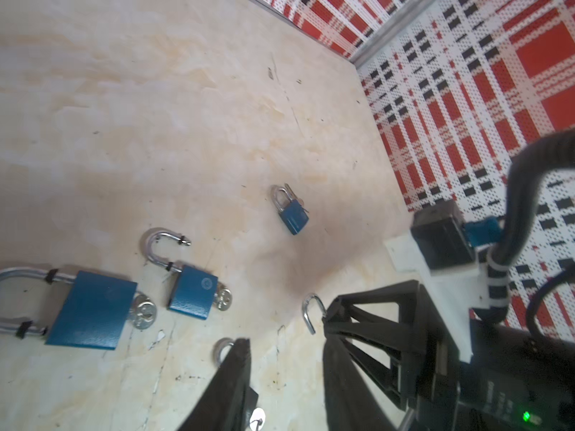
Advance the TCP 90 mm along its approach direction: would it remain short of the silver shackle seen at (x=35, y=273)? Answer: No
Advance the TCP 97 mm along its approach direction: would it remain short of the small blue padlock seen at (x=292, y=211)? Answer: Yes
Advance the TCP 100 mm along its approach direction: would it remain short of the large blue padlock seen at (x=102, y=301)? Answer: No
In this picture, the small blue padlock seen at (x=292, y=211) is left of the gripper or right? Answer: Right
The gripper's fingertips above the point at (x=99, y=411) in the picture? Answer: Yes
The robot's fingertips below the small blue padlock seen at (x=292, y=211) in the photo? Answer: Yes
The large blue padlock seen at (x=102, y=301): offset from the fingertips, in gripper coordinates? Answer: 127 mm to the left, then 40 mm down, then 66 mm forward
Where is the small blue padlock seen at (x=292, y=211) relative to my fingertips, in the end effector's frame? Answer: 12 mm to the right, then 57 mm down, then 231 mm forward
